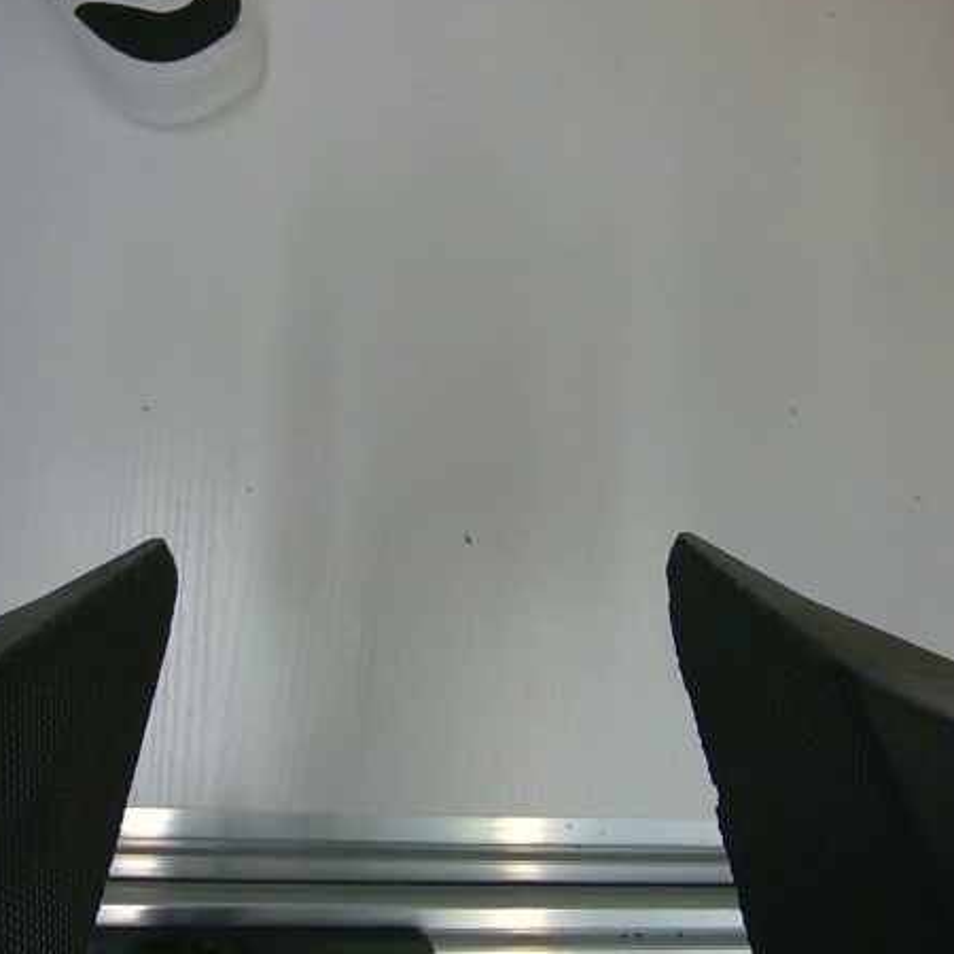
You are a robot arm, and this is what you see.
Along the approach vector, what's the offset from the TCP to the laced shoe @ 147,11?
0.257 m
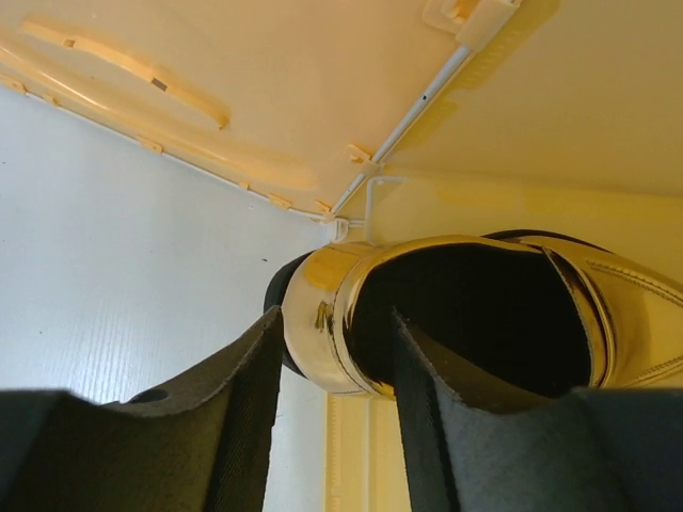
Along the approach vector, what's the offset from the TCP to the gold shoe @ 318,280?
0.024 m
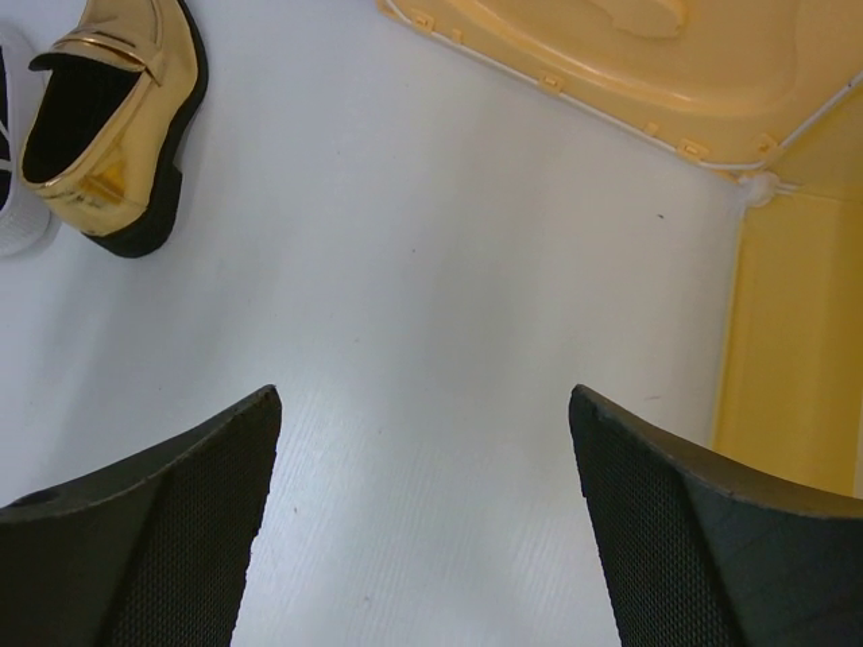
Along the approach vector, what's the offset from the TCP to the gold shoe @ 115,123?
0.281 m
